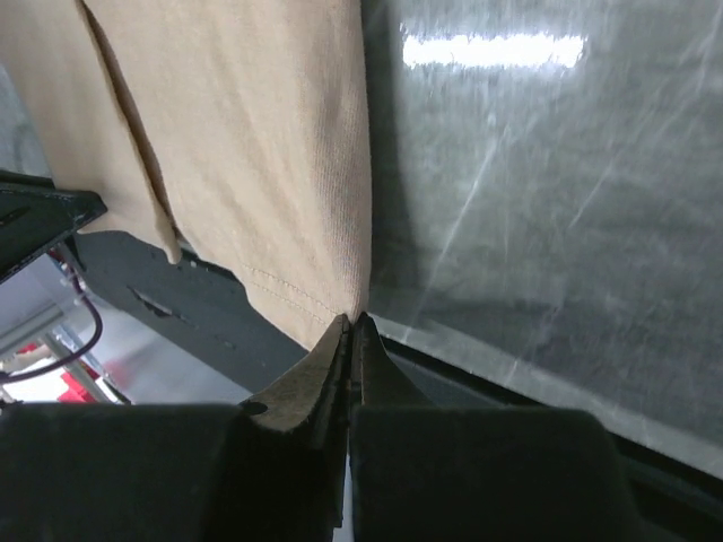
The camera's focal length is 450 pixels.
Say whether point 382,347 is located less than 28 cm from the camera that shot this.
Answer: Yes.
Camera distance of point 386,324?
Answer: 17.0 cm.
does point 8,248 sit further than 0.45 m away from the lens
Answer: No.
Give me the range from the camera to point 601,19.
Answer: 7.5 cm.
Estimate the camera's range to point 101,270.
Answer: 38.6 cm.
